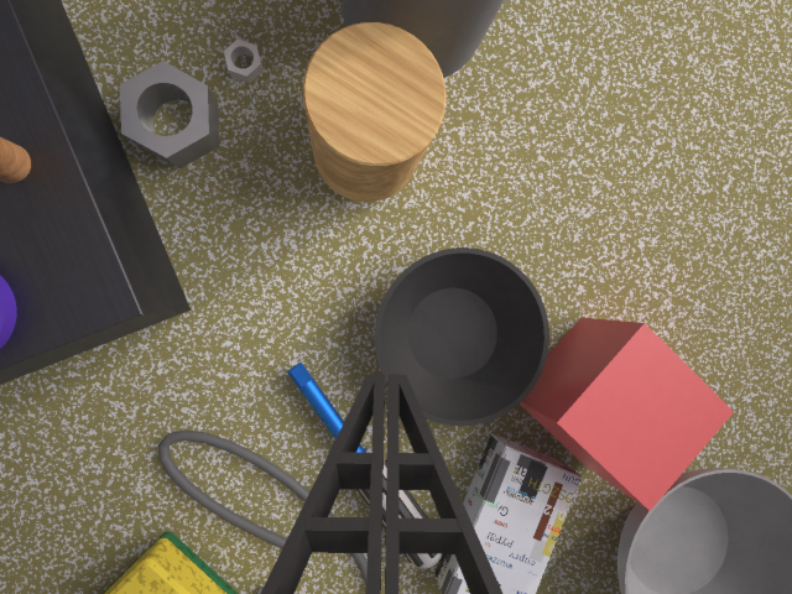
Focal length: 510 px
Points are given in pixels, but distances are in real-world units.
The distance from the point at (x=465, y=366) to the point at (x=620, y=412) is 8 centimeters.
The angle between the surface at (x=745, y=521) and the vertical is 39°.
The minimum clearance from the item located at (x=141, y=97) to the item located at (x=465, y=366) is 11 centimeters.
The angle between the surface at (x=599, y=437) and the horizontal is 0°.
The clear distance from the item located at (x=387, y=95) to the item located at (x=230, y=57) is 4 centimeters.
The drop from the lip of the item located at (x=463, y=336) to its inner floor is 2 centimeters.
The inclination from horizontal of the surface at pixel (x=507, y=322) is 50°.
